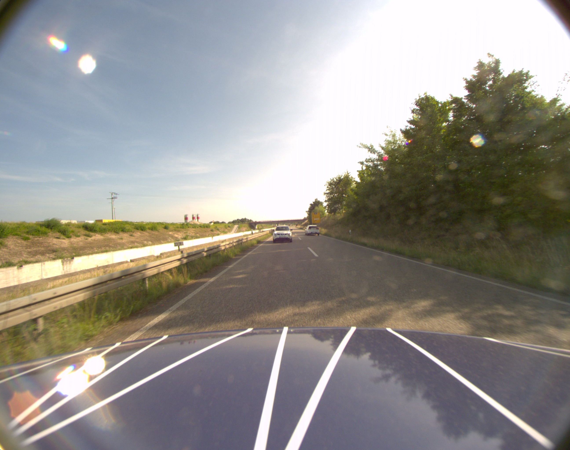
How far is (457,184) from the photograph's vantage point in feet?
38.5

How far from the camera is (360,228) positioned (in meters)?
25.9

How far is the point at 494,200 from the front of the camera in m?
9.57

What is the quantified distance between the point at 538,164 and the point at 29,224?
70.2 metres

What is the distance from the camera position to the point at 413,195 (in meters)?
13.0

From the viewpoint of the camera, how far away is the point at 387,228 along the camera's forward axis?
63.8ft

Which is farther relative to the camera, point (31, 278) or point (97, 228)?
point (97, 228)

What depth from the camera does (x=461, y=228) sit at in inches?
459

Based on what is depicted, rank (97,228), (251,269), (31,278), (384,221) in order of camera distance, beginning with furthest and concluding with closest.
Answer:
(97,228) → (31,278) → (384,221) → (251,269)

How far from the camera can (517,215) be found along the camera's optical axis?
29.2 ft

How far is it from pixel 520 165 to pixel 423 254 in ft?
20.0

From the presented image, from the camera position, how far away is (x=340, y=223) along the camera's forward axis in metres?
39.6

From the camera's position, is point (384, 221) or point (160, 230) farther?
point (160, 230)

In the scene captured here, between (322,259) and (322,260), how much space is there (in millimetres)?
77

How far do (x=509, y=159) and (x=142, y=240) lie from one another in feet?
233

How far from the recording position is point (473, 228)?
1052 cm

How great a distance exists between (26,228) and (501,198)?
6641 cm

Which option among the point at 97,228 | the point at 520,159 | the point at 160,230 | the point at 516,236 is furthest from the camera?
the point at 160,230

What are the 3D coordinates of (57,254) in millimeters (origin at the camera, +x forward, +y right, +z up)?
(35034, -40109, -4711)

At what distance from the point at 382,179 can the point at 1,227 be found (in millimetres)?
59202

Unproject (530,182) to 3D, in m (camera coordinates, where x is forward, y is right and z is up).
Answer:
(8.21, 10.05, 1.82)

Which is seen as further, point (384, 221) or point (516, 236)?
point (384, 221)

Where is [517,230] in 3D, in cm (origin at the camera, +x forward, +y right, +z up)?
(872, 1007, -15)
